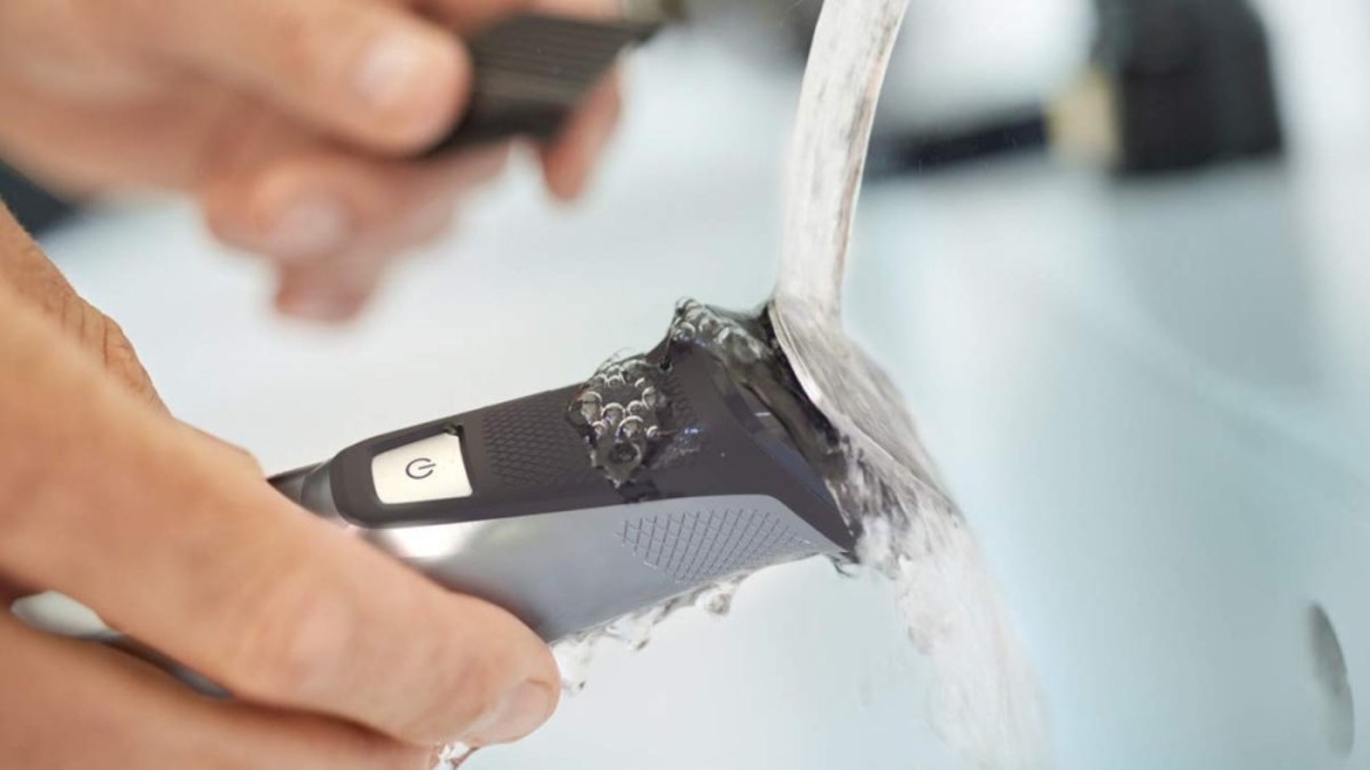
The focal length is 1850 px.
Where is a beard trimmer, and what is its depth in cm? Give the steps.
Pixel: (581, 488)
Edge pixels: (19, 604), (835, 440)
Span in the image = sqrt((835 - 19)^2 + (604 - 440)^2) = 832 px
Real span ≈ 12.0 cm
Depth = focal length * real span / span in the image = 1850 * 12.0 / 832 = 26.7 cm
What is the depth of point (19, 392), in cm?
20.3
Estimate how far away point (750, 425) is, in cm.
26.6
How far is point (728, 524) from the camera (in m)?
0.271
